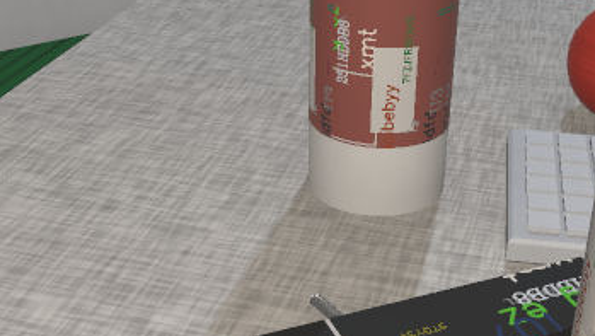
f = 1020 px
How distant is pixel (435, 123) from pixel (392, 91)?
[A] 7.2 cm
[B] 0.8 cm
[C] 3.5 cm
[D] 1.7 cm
[C]
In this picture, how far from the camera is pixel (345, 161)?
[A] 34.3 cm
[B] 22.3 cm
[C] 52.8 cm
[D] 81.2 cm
[C]
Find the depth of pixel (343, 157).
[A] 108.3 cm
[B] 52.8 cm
[B]
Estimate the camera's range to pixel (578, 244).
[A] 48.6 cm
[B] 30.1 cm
[A]
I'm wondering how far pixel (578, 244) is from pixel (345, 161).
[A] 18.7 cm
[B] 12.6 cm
[B]
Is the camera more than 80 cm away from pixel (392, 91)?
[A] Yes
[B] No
[B]
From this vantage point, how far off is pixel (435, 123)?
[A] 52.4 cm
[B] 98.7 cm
[A]
